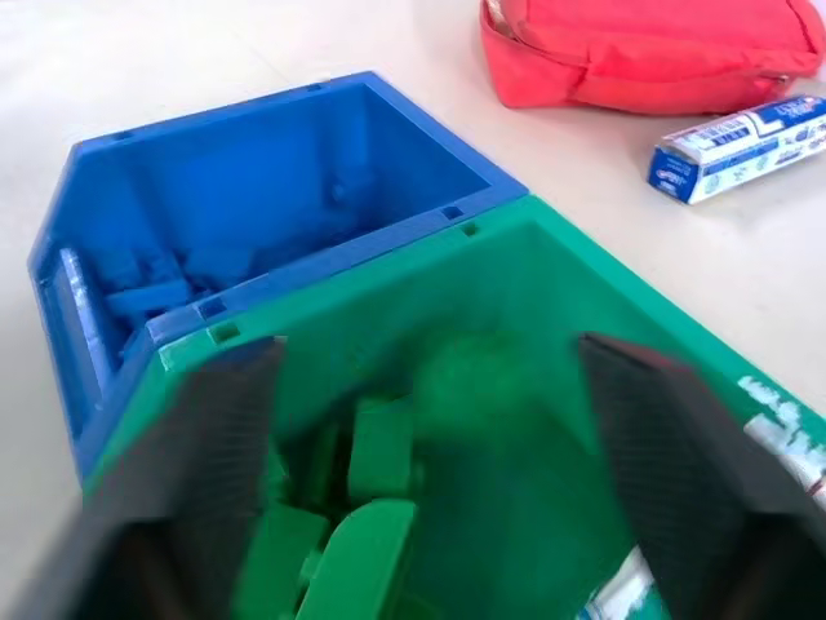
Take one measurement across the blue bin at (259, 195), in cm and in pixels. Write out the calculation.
True size ≈ 17.8 cm
Edge pixels: (47, 332), (409, 100)
Size in the image = √((409 − 47)² + (332 − 100)²) = 430 px
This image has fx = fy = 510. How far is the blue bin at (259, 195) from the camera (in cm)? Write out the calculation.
Depth = focal length × true size ÷ size in the image = 510 × 17.8 ÷ 430 = 21.1 cm
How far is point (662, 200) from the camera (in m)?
0.309
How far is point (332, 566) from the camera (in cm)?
12.7
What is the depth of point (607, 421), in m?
0.087
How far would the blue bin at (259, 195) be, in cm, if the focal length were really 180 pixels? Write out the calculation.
Depth = focal length × true size ÷ size in the image = 180 × 17.8 ÷ 430 = 7.5 cm
